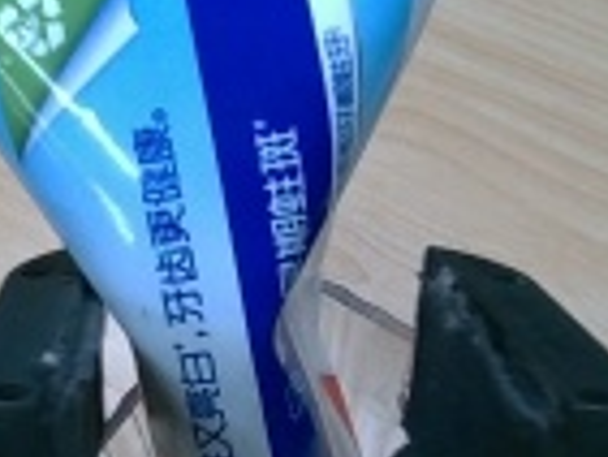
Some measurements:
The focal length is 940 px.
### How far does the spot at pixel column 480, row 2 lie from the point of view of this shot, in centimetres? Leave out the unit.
33.9

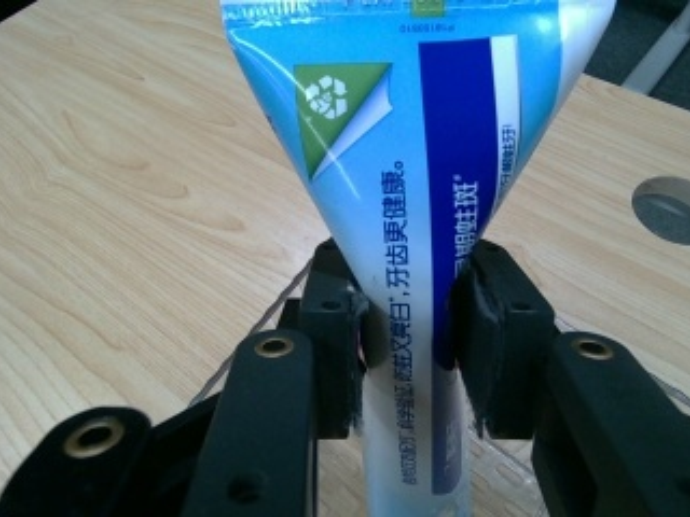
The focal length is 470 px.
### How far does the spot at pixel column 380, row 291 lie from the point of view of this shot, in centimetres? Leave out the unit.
8.5

